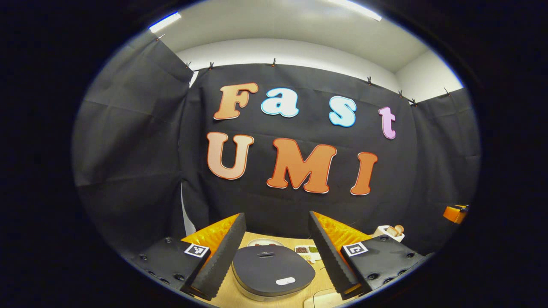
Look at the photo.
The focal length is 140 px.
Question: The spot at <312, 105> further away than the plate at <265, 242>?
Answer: Yes.

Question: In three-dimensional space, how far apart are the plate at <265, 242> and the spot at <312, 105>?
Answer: Approximately 884 mm.

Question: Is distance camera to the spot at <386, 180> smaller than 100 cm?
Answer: Yes.

